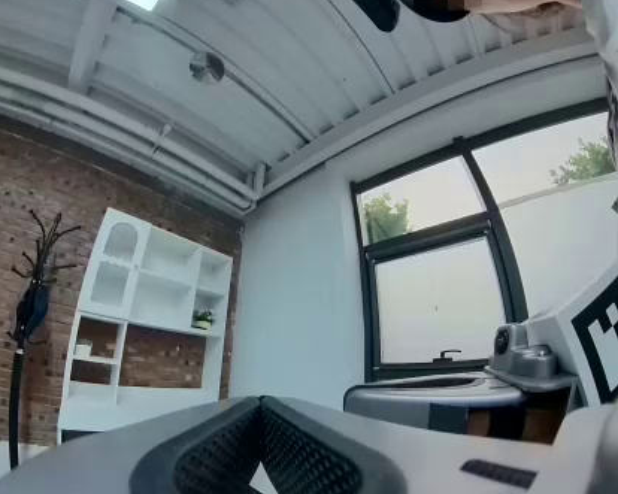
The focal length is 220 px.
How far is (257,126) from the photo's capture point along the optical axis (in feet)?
6.238

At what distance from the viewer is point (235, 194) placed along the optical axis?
2070 millimetres

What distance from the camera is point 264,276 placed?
77.19 inches

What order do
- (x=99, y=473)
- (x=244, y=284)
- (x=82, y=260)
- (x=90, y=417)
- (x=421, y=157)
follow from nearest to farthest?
(x=99, y=473), (x=90, y=417), (x=82, y=260), (x=421, y=157), (x=244, y=284)

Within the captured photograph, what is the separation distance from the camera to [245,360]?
1716 mm

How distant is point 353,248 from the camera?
5.578ft

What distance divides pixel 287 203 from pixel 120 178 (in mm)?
1498

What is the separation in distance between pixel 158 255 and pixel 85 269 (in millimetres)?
554

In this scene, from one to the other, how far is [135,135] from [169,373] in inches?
75.43

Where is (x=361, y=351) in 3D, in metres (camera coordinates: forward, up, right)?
(1.410, -0.672, 0.371)

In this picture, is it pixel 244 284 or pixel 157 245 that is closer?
pixel 157 245

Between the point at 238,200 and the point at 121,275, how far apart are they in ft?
4.234

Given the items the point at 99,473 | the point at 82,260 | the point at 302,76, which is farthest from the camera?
the point at 302,76

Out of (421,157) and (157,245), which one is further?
(421,157)

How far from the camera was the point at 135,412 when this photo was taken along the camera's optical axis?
0.768 meters

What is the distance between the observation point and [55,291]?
86.4 cm

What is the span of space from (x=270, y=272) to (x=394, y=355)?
1172mm

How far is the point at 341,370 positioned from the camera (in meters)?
1.269

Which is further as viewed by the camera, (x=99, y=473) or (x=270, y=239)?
(x=270, y=239)

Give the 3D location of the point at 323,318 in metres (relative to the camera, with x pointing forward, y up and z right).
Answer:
(1.487, -0.476, 0.105)

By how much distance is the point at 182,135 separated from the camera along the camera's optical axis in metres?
1.831

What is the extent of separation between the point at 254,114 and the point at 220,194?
2.538 feet

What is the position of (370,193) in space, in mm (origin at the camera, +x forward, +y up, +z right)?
(2010, 467, 539)
